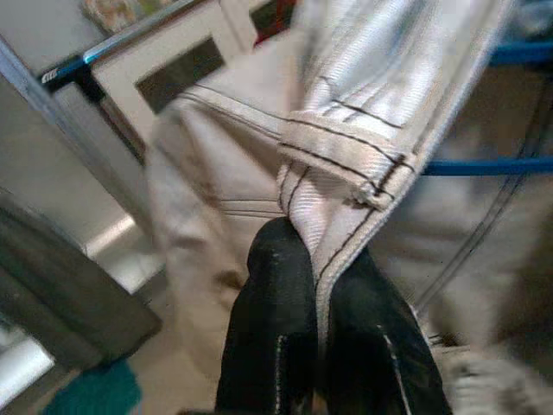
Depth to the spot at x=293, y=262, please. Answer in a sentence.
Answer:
That's 67 millimeters.
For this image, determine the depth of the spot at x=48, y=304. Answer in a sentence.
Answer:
The spot at x=48, y=304 sits about 926 millimeters away.
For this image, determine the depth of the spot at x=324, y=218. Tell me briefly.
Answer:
Estimated at 76 millimeters.
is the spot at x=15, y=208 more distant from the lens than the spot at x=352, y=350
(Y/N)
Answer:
Y
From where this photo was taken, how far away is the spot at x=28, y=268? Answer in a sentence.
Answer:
That's 902 millimeters.
